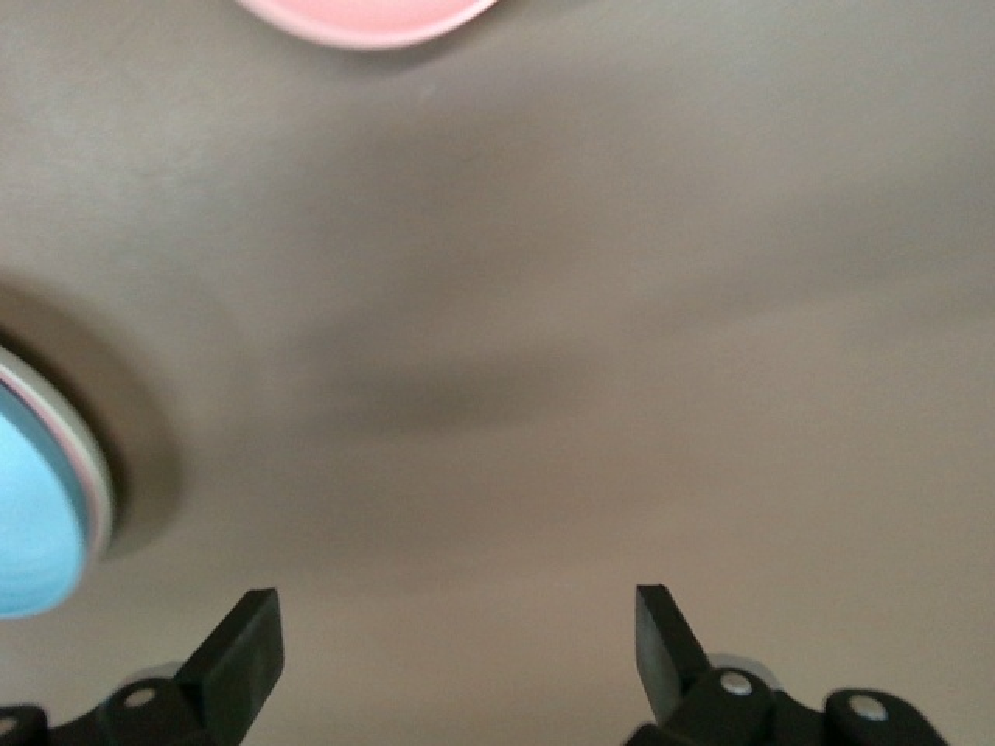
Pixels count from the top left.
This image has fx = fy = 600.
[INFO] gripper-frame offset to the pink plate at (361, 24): 40 millimeters to the left, then 182 millimeters up, then 78 millimeters forward.
